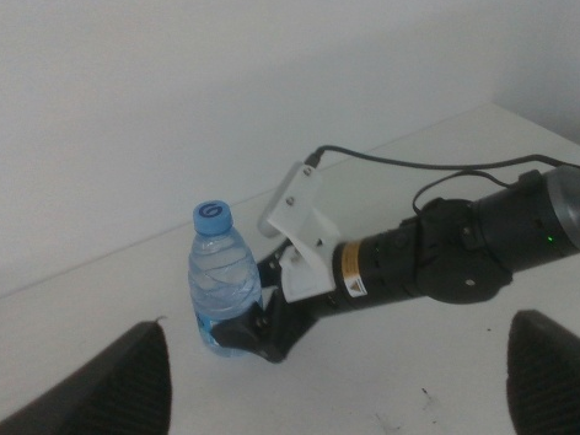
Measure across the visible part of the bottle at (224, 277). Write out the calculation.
True size: about 5.9 cm
Endpoints: (190, 283), (257, 272)
Size in the image = sqrt((257 - 190)^2 + (283 - 272)^2) = 68 px
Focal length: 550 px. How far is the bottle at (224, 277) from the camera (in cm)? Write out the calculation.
Depth = focal length * true size / size in the image = 550 * 5.9 / 68 = 47.7 cm
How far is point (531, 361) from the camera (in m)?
0.11
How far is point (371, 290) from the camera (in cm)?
42.4
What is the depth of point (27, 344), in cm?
57.9
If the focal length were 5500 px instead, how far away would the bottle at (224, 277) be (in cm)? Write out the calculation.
Depth = focal length * true size / size in the image = 5500 * 5.9 / 68 = 477.2 cm
